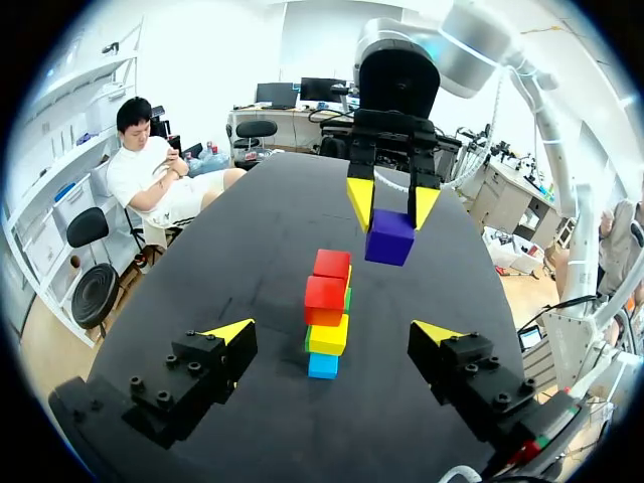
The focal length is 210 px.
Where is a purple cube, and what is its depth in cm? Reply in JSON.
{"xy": [389, 236], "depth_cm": 14.2}
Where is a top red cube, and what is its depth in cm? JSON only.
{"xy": [332, 264], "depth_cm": 18.5}
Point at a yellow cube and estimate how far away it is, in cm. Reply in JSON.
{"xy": [325, 339], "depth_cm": 16.3}
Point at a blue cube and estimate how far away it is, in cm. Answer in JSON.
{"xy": [323, 366], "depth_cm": 19.6}
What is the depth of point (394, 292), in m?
0.318
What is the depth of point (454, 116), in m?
2.149
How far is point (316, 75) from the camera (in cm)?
240.8
